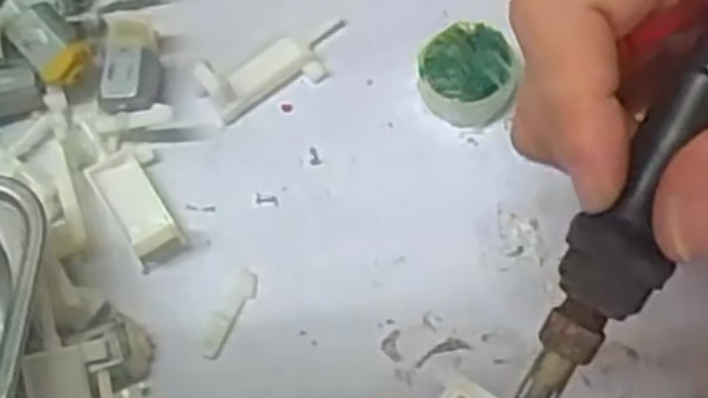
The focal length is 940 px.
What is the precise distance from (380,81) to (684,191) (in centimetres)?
17.2

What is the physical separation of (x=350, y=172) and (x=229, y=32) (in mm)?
75

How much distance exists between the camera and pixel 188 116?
0.340m

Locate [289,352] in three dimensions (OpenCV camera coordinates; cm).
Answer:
(-2.0, 4.9, 29.8)

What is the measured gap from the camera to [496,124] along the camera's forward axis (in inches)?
12.97

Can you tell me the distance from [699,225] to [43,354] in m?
0.189

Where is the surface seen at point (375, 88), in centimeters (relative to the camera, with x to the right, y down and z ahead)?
(0.8, -4.0, 34.0)

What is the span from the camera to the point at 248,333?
30.1 centimetres

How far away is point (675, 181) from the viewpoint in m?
0.184

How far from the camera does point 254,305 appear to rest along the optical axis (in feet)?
1.000

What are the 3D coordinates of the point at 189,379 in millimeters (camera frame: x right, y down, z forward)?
(-51, 57, 294)

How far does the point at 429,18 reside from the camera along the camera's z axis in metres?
0.352

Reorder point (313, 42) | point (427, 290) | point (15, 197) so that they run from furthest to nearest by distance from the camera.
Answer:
point (313, 42) > point (427, 290) > point (15, 197)

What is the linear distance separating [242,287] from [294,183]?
4.1 centimetres

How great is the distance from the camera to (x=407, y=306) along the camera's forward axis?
0.302 meters

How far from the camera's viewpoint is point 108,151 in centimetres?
33.0

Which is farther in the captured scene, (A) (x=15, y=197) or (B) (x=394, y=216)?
(B) (x=394, y=216)

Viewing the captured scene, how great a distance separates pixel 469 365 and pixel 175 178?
119 mm

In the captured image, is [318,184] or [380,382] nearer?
[380,382]

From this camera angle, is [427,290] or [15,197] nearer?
[15,197]

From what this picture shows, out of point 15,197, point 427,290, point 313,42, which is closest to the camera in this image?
point 15,197

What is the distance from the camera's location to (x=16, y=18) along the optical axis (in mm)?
324

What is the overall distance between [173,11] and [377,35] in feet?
0.258
